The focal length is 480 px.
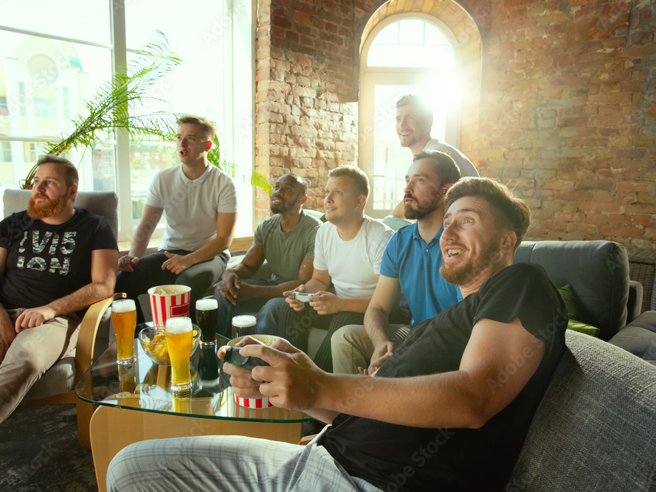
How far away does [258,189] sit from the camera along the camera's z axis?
4053mm

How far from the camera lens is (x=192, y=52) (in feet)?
12.2

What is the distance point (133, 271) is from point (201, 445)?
6.05 ft

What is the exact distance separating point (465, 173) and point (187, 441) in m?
1.98

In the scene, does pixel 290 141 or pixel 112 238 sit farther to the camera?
pixel 290 141

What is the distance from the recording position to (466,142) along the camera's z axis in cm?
453

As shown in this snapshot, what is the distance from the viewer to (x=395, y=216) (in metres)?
3.28

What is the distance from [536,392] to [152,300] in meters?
1.34

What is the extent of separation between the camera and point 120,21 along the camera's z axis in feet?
10.7

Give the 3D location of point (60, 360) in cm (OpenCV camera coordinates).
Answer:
(-108, 46, 191)

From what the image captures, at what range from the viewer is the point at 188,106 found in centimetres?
372

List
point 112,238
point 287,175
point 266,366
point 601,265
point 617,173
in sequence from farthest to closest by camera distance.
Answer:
point 617,173 > point 287,175 > point 112,238 > point 601,265 > point 266,366

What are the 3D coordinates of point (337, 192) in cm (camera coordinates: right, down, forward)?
(5, -26, 232)

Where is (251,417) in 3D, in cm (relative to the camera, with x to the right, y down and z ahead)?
(-21, 48, 132)

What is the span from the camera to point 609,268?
1.89 meters

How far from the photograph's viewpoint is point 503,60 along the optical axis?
414 centimetres

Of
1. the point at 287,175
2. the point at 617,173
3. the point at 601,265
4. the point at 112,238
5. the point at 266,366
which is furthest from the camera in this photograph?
the point at 617,173

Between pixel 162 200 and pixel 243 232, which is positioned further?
pixel 243 232

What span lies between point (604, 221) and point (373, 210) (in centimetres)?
200

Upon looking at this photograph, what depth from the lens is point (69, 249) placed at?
2186 millimetres

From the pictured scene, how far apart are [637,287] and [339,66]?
2.98 m

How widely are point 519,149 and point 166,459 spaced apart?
12.7ft
